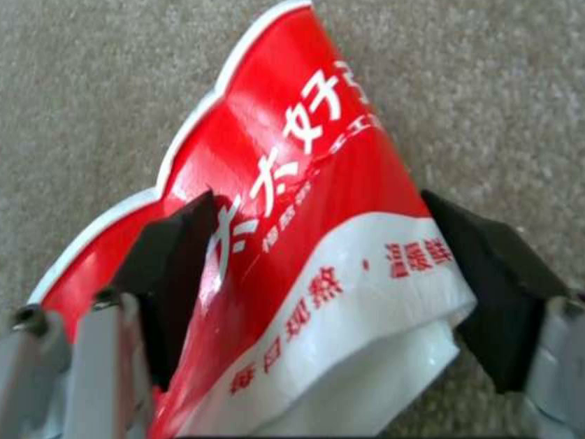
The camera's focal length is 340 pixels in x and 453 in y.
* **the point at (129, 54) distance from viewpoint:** 17cm
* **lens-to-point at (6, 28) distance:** 19cm
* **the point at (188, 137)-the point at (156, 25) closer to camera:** The point at (188, 137)
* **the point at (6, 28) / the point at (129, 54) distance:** 9cm
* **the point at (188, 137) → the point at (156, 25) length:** 6cm
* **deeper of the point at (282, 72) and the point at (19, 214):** The point at (19, 214)
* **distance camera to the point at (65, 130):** 17cm
